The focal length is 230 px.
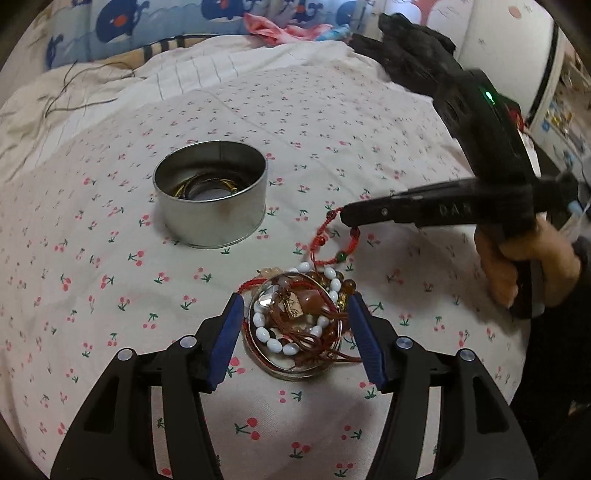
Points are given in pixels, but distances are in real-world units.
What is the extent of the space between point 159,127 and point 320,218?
0.984 ft

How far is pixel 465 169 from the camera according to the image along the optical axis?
0.307m

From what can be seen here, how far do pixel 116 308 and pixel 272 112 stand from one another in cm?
35.4

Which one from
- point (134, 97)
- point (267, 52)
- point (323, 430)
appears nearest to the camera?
point (323, 430)

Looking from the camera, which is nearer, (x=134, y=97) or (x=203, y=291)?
(x=203, y=291)

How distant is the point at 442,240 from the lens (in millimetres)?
196

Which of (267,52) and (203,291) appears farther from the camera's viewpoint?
(267,52)

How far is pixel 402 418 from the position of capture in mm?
40

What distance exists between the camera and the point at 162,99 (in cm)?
38.2

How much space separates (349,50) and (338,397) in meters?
1.166

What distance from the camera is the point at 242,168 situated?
214 millimetres

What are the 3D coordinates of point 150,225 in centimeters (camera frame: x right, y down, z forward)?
(-13.0, -1.3, 17.7)

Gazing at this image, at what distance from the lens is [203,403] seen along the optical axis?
104 millimetres

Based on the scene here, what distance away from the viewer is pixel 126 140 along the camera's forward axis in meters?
0.258

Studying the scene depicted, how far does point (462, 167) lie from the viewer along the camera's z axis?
1.014 ft

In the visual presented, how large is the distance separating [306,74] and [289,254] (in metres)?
0.549

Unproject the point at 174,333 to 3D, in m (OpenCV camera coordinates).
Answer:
(-0.082, 0.064, 0.132)
